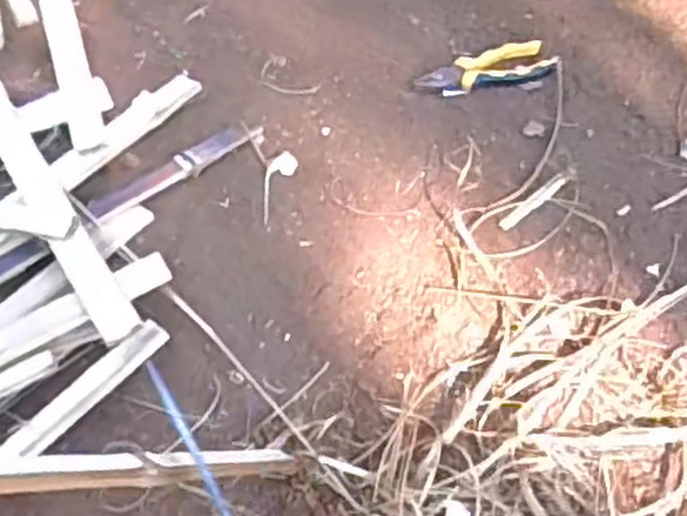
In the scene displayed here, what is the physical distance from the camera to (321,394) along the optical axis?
0.740m

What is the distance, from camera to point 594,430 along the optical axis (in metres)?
0.698

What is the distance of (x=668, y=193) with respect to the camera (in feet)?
2.734

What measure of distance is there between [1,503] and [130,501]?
0.111 meters

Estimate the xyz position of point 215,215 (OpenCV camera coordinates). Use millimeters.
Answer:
(-129, -43, 845)

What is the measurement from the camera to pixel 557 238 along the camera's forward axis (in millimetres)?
816

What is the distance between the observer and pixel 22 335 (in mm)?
726

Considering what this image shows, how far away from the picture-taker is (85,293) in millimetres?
728

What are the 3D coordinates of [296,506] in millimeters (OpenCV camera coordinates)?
(-39, 204, 687)

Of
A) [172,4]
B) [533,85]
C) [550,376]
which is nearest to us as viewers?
[550,376]

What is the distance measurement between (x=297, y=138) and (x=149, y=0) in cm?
30.1

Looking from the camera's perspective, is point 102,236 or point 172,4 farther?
point 172,4

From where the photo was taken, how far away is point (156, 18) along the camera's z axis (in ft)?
3.347

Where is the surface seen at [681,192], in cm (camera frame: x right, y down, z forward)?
(34.3, -6.7, 83.2)

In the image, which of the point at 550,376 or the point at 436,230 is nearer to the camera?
the point at 550,376

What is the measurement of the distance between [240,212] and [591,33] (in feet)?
1.532

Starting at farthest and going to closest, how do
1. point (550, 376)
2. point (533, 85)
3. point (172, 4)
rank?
1. point (172, 4)
2. point (533, 85)
3. point (550, 376)

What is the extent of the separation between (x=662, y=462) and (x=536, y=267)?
0.705ft

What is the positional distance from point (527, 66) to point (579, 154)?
13.6 centimetres

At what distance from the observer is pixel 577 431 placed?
700mm

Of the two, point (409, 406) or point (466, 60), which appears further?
point (466, 60)

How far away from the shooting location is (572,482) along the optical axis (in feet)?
2.170

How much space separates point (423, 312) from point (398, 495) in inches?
7.36
